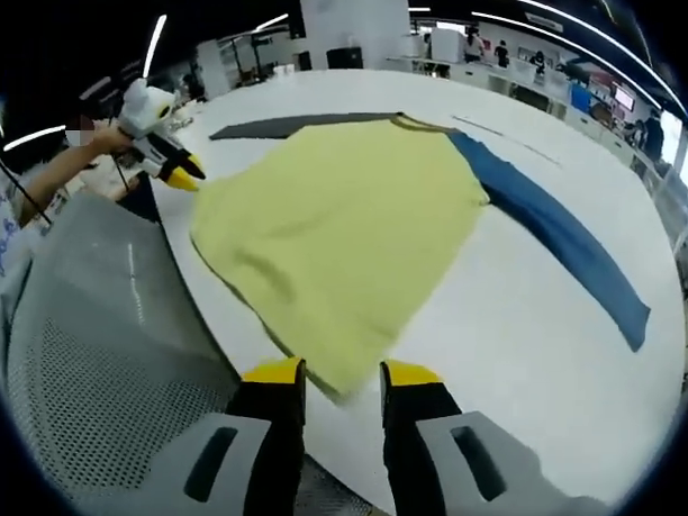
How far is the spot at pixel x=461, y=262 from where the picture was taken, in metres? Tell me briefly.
0.187 m from the camera.
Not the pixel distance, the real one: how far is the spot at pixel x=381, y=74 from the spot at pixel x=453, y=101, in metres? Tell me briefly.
Around 0.529 m.
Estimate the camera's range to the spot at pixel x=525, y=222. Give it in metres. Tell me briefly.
Roughly 0.207 m.
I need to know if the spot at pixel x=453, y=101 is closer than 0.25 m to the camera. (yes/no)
no
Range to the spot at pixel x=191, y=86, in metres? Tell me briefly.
Approximately 3.580 m.
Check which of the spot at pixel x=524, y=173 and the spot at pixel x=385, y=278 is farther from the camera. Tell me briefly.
Farther: the spot at pixel x=524, y=173
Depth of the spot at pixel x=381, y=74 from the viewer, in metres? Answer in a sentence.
The camera is 0.833 m from the spot at pixel x=381, y=74.
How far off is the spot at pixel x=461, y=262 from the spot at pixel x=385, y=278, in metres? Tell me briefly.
About 0.070 m apart.
